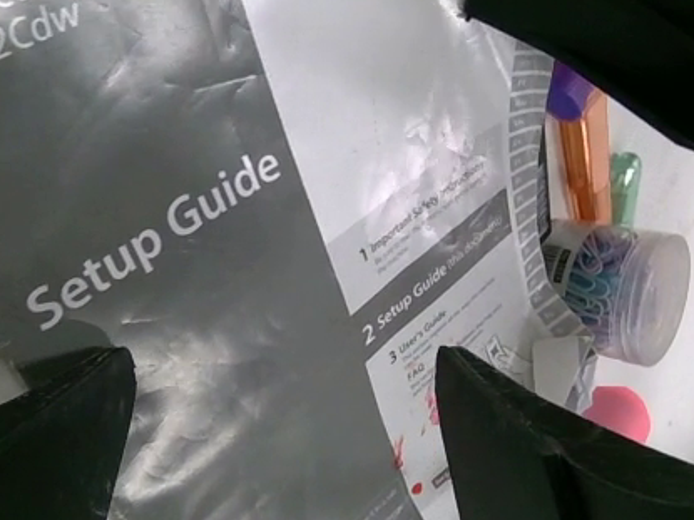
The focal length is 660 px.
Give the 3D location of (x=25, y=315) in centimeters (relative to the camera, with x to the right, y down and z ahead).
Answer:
(-6.8, 1.2, 13.3)

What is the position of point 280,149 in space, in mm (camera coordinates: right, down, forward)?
(-17, -28, 169)

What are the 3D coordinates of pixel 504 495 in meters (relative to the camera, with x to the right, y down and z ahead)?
(0.024, 0.036, 0.099)

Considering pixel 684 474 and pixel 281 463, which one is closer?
pixel 684 474

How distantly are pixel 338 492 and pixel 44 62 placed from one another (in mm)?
154

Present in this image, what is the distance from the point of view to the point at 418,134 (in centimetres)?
20.1

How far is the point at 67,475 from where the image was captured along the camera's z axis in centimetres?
10.6

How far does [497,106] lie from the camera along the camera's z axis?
0.219m

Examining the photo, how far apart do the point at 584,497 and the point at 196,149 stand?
11.4 cm

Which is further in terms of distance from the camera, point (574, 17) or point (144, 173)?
point (574, 17)

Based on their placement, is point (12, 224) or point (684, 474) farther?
point (12, 224)

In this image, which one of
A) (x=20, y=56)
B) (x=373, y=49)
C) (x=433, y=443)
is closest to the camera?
(x=20, y=56)

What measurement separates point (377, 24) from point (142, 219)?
8.3 centimetres

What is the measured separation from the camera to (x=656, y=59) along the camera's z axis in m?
0.187

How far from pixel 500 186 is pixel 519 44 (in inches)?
1.86

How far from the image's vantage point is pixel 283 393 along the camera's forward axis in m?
0.187

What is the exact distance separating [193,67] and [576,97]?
183mm

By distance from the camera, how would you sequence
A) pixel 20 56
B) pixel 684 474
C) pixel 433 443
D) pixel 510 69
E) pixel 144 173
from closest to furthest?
pixel 684 474 < pixel 20 56 < pixel 144 173 < pixel 510 69 < pixel 433 443

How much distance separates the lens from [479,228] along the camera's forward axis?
23.2cm

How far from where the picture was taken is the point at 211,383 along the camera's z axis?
17.1 cm

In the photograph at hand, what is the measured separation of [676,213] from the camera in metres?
0.448

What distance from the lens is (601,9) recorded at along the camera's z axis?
18.2 centimetres
